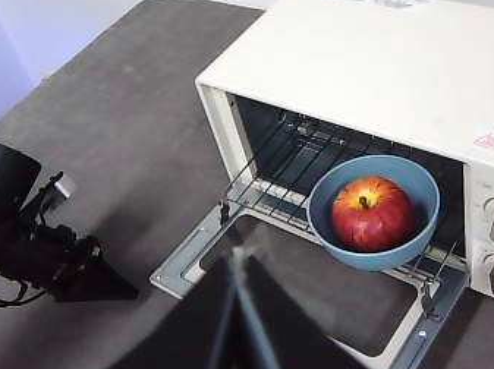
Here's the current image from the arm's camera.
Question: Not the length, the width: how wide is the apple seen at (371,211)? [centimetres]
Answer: around 7.1 cm

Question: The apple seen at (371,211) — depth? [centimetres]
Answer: around 57.9 cm

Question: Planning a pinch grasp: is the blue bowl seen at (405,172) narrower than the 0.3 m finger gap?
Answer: yep

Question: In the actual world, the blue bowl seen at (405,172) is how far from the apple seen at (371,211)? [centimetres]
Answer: around 6.5 cm

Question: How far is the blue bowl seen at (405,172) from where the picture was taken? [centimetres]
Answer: around 61.9 cm

